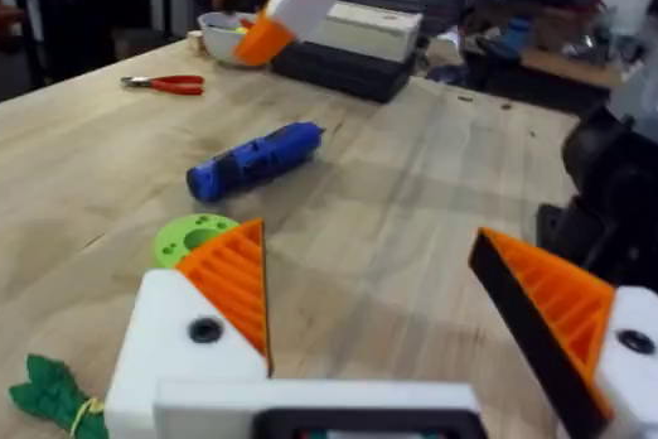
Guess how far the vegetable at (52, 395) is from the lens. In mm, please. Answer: Approximately 283 mm.
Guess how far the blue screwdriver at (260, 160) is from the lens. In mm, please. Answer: Approximately 517 mm.
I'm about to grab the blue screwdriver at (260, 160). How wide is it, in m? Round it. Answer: Roughly 0.05 m.
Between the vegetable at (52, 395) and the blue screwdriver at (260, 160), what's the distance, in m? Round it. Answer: 0.32 m
